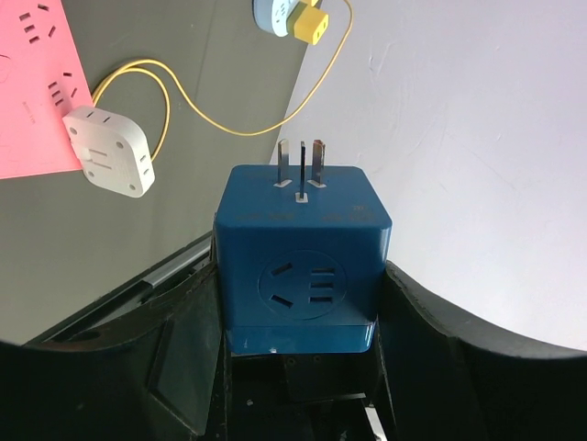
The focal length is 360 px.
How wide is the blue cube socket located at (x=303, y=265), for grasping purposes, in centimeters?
About 5.7 centimeters, judging by the image.

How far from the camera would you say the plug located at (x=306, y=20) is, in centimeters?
It's 48.9 centimeters away.

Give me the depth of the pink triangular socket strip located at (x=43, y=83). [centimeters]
I'd estimate 22.4 centimeters.

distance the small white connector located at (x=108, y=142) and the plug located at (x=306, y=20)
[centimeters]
Straight line: 35.8 centimeters.

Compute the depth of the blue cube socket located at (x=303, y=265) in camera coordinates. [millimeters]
I'd estimate 121 millimeters.

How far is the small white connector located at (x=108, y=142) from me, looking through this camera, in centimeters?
The small white connector located at (x=108, y=142) sits about 24.5 centimeters away.

